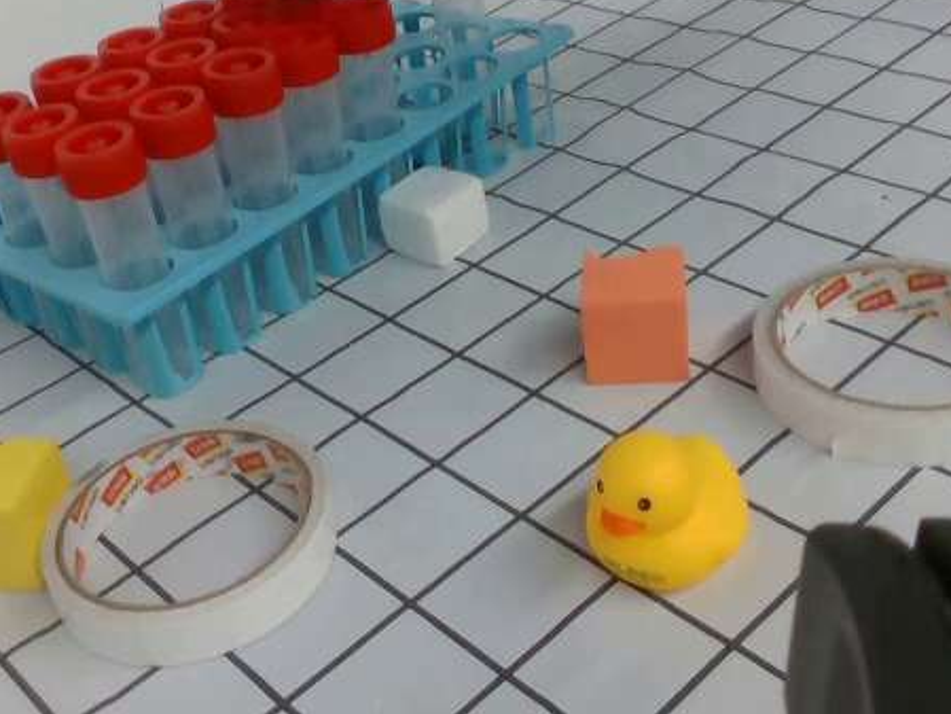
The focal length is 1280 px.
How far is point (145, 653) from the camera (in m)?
0.389
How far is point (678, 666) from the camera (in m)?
0.367
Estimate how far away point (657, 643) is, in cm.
37.5
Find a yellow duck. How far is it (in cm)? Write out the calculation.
Position in the image: (668, 507)
Edge pixels: (587, 511), (748, 511)
Apparent size = 748 - 587 = 161 px
Physical size ≈ 5.0 cm
Depth = focal length × physical size / apparent size = 1280 × 5.0 / 161 = 39.8 cm
